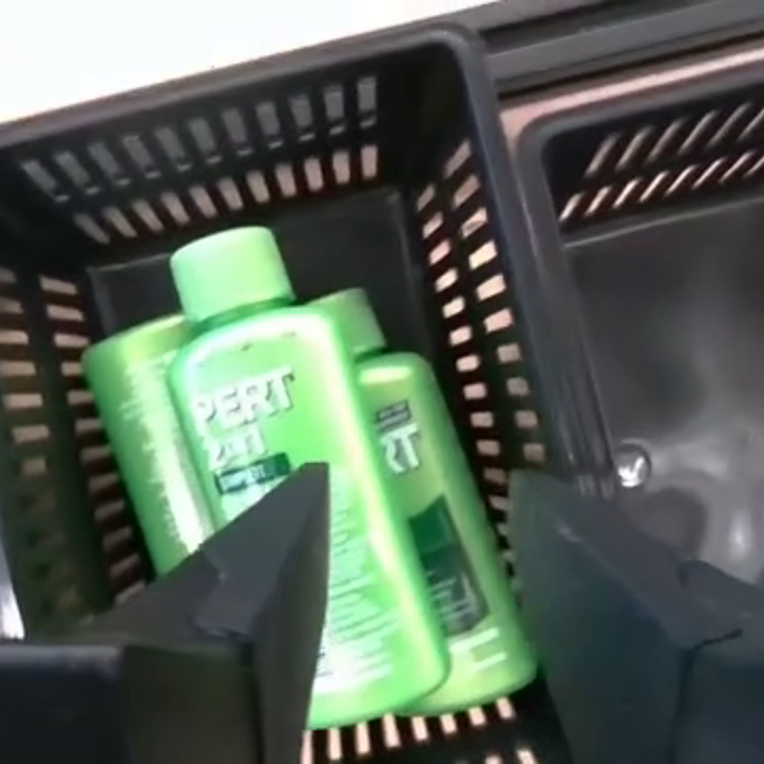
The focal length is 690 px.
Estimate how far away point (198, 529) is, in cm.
15.2
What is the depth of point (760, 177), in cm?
17.0
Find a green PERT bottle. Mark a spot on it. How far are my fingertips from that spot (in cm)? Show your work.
Where the fingertips would meet: at (418, 508), depth ≈ 11.0 cm
Green PERT bottle: at (493, 667), depth ≈ 14.9 cm
Forward = object depth − fingertip depth = 14.9 − 11.0 = 3.9 cm
Right of the fingertips ≈ 2.0 cm
Down from the fingertips ≈ 4.2 cm
Straight-line distance = √(forward² + right² + down²) = √(3.9² + 2.0² + 4.2²) = 6.1 cm
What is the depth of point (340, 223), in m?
0.175
